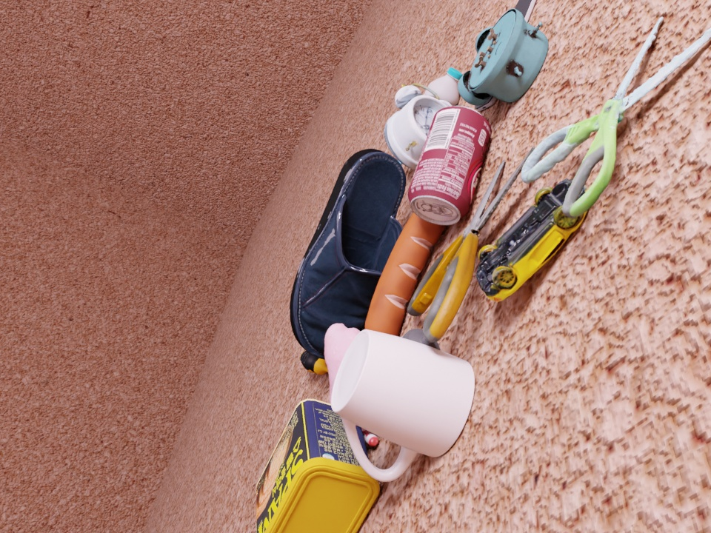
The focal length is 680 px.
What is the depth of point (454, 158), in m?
0.660
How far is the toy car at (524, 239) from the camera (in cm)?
49.1
